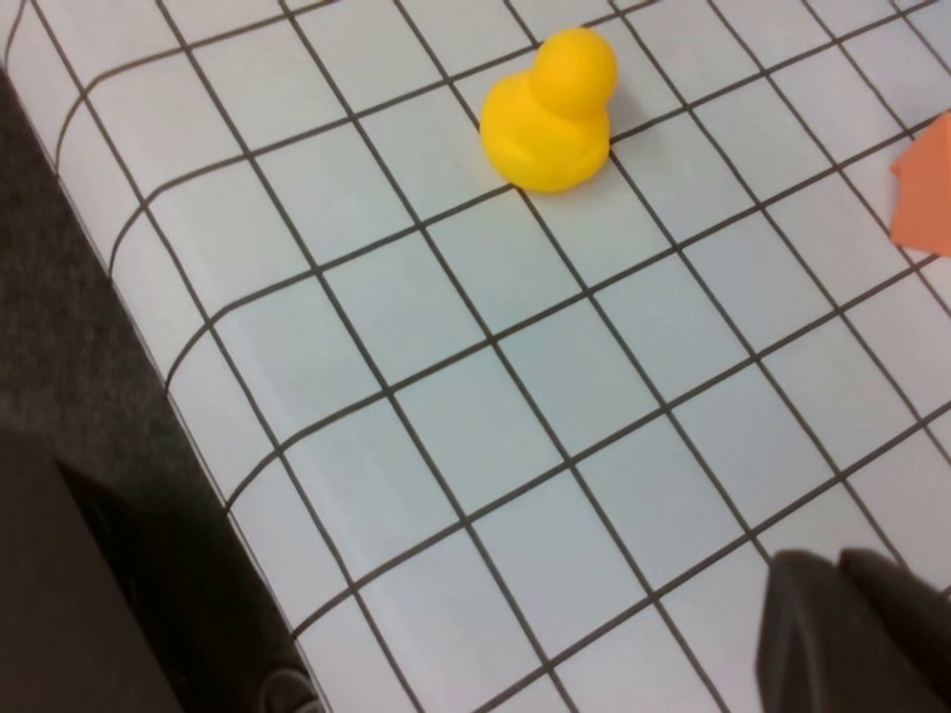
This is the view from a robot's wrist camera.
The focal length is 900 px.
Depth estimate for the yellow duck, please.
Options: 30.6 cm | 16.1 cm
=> 30.6 cm
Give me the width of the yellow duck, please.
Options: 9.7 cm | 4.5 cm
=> 4.5 cm
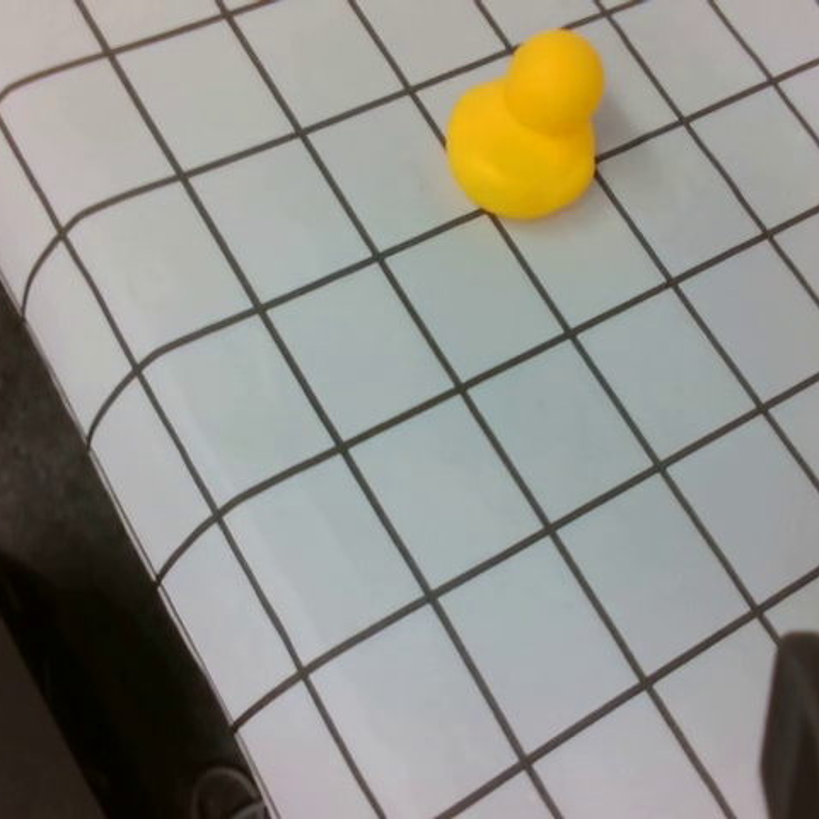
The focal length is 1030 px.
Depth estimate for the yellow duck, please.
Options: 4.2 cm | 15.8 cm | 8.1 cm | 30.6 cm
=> 30.6 cm
